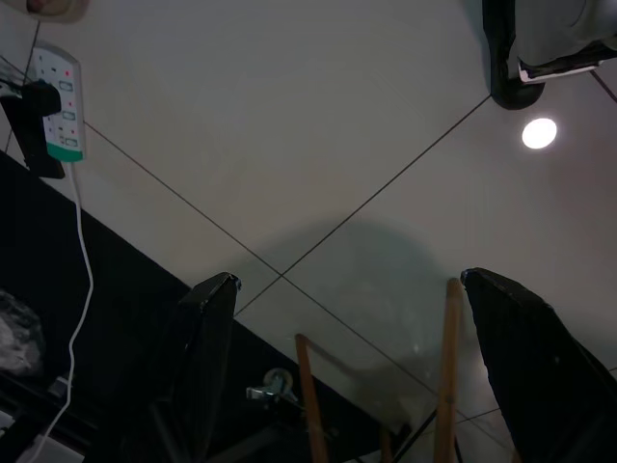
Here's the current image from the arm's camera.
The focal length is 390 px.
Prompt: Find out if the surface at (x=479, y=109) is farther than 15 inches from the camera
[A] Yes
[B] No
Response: [A] Yes

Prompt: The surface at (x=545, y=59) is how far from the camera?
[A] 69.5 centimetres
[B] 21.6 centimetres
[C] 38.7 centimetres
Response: [C] 38.7 centimetres

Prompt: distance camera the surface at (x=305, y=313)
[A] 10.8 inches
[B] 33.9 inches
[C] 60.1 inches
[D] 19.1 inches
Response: [B] 33.9 inches

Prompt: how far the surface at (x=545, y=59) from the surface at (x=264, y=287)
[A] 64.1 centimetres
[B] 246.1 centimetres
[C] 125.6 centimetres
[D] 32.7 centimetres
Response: [A] 64.1 centimetres

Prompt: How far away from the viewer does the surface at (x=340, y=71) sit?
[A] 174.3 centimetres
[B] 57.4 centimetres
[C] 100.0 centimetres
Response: [B] 57.4 centimetres

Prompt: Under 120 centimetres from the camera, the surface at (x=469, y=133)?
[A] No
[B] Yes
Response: [B] Yes

